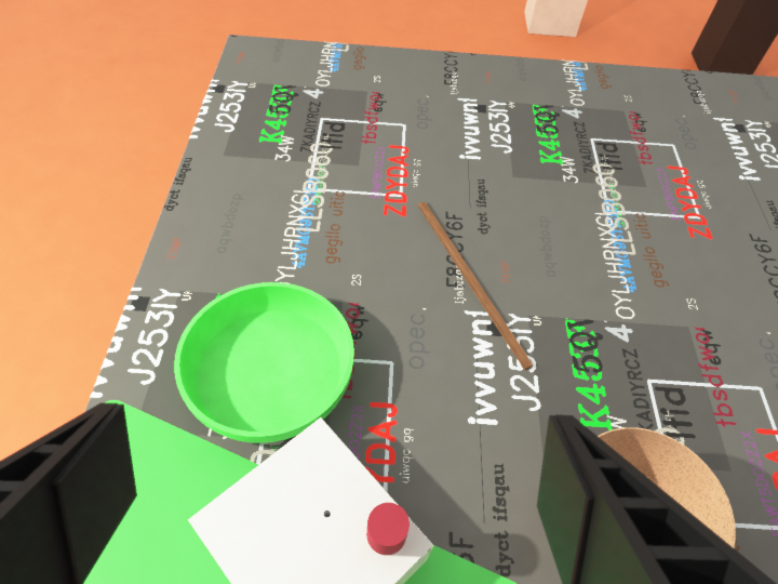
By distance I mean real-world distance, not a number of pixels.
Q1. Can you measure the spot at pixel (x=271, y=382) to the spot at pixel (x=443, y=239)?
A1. 9.3 inches.

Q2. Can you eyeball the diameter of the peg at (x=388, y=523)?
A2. 1.1 inches.

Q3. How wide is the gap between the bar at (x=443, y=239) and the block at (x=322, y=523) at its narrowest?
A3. 7.1 inches.

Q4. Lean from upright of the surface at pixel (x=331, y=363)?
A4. 90°.

